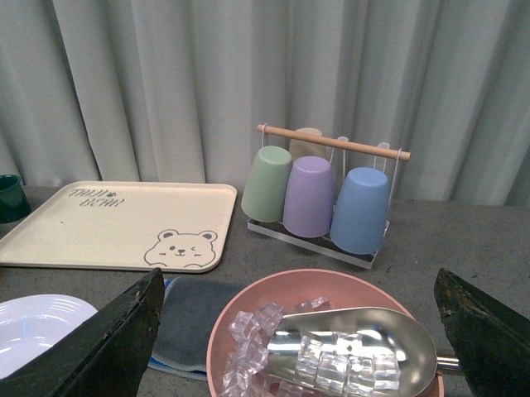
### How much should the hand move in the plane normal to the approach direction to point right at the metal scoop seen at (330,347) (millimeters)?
51 mm to the right / 196 mm down

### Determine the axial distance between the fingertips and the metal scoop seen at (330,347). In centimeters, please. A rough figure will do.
12 cm

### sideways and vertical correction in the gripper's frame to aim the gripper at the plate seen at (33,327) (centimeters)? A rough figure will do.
30 cm to the left / 27 cm down

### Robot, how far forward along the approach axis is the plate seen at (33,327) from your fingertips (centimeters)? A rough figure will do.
20 cm

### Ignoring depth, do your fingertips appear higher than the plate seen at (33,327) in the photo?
yes

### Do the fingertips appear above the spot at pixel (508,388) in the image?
yes

